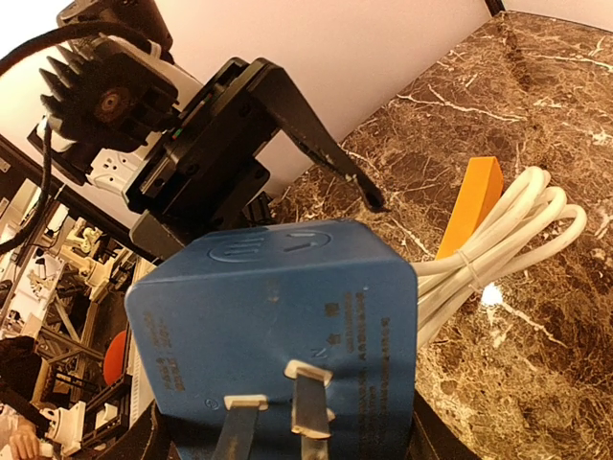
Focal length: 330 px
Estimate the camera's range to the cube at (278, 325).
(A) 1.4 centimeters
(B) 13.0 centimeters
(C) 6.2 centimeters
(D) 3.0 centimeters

C

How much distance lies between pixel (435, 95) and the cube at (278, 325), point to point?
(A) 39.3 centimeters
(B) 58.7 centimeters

B

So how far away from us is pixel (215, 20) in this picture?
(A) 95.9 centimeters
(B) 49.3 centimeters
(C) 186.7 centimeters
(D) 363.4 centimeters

B

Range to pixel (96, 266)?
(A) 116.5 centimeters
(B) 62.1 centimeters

A

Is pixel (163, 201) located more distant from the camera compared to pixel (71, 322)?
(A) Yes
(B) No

B

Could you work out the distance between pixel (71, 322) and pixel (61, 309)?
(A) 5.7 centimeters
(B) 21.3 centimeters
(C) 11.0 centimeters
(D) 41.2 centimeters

B

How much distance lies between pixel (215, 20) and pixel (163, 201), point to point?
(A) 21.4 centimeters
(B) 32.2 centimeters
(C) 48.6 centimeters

C

